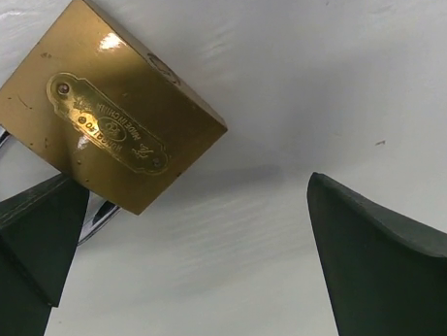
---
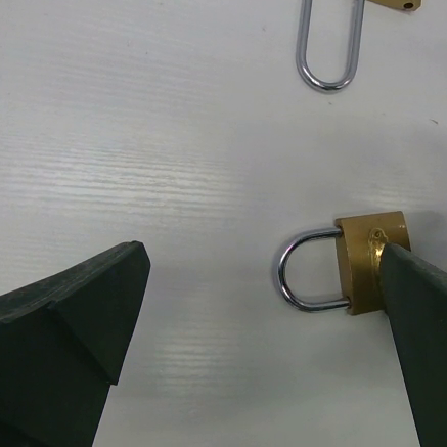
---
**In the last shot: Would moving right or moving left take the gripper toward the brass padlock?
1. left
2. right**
2. right

